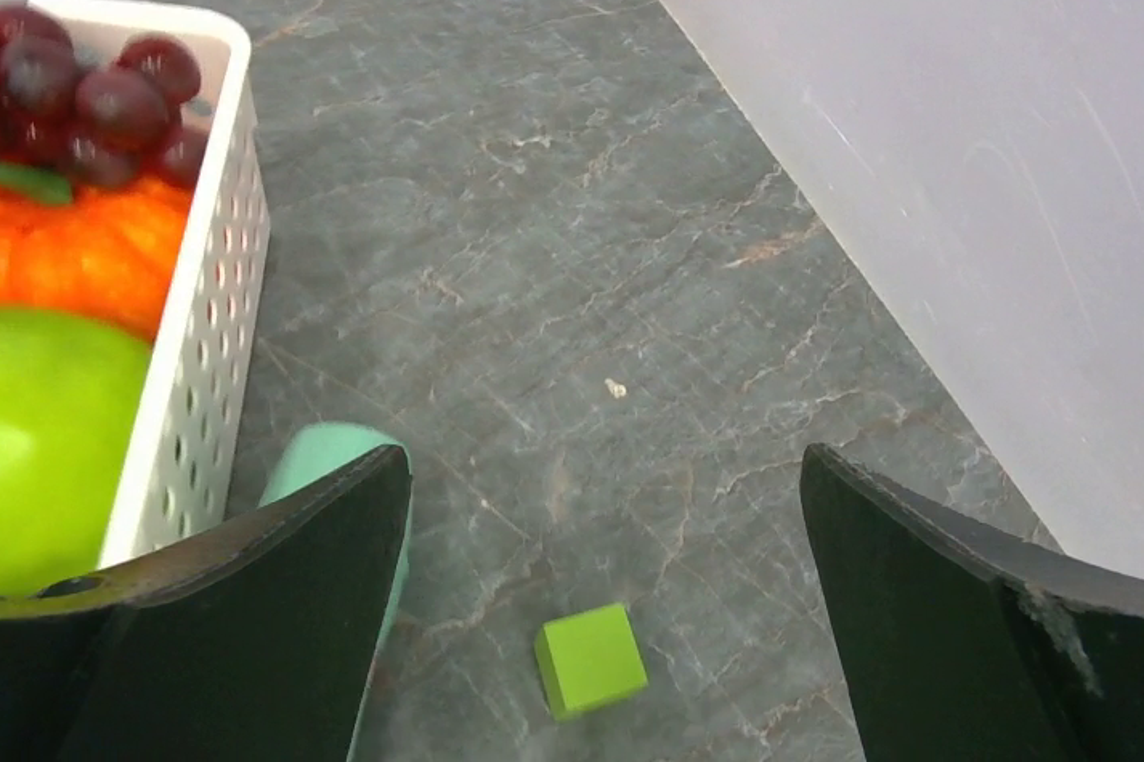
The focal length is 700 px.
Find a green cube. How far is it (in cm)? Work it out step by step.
Position in the image: (592, 674)
Endpoints: (574, 617), (602, 706)
Span in pixels = √((602 − 574)² + (706 − 617)²) = 93 px
Real span ≈ 2.5 cm
Depth = focal length × real span ÷ span in pixels = 700 × 2.5 ÷ 93 = 18.8 cm
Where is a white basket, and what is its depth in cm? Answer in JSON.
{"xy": [177, 466], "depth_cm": 16.7}
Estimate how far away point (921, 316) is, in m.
0.367
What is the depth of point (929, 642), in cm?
9.0
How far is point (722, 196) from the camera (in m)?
0.357
